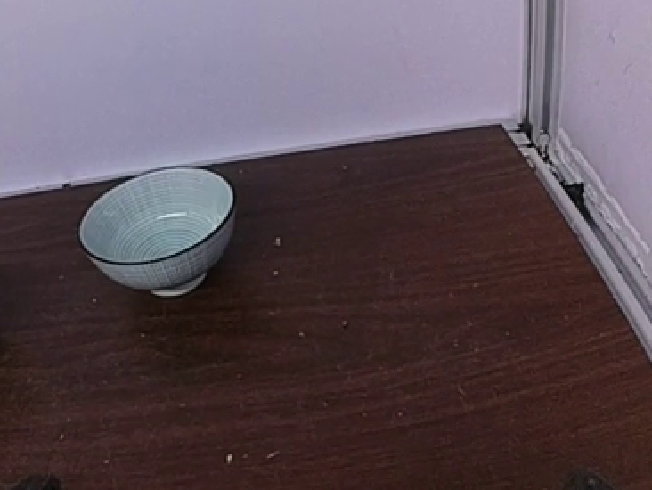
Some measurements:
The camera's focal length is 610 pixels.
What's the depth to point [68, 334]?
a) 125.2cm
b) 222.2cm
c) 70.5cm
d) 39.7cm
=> d
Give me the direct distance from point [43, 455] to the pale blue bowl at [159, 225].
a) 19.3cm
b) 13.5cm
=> a
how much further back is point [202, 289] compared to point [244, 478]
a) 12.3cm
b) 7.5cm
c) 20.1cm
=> a
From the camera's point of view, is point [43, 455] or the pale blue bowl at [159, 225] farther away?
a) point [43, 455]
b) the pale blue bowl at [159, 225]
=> b
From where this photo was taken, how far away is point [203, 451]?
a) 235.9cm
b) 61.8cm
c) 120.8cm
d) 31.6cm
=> d
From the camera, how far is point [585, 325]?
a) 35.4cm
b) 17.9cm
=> a
